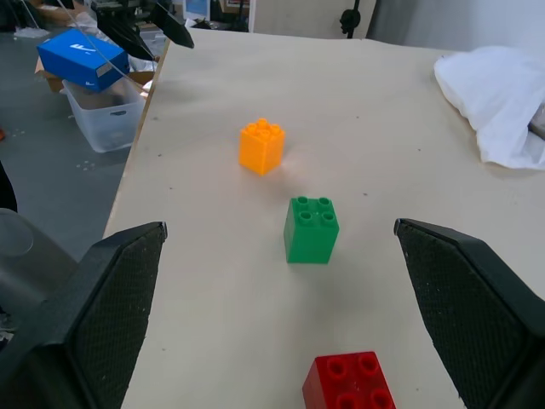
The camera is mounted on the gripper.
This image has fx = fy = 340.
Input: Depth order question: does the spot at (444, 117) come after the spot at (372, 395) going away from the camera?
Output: yes
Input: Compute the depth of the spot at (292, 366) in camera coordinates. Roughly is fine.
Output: 187 mm
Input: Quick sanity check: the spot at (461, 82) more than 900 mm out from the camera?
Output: no
